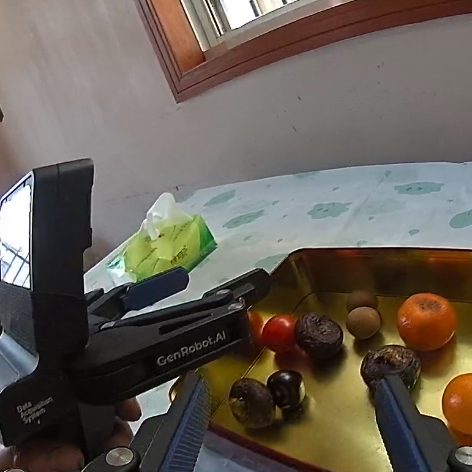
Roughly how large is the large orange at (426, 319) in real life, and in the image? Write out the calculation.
Real size ≈ 4.0 cm
Opposite edges: (426, 292), (426, 351)
Size in the image = 351 - 292 = 59 px
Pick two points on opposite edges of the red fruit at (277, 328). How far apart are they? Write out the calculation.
Real size ≈ 2.9 cm
Opposite edges: (277, 315), (278, 353)
Size in the image = √((278 - 277)² + (353 - 315)²) = 38 px
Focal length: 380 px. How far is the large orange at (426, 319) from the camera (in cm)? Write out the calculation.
Depth = focal length × real size / size in the image = 380 × 4.0 / 59 = 25.8 cm
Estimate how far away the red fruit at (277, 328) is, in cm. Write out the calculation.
Depth = focal length × real size / size in the image = 380 × 2.9 / 38 = 29.0 cm
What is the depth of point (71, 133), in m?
1.315
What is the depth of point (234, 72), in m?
0.734
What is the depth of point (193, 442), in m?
0.097
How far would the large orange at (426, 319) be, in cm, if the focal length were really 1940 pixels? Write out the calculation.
Depth = focal length × real size / size in the image = 1940 × 4.0 / 59 = 131.5 cm
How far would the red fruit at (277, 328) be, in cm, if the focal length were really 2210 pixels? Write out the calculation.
Depth = focal length × real size / size in the image = 2210 × 2.9 / 38 = 168.7 cm
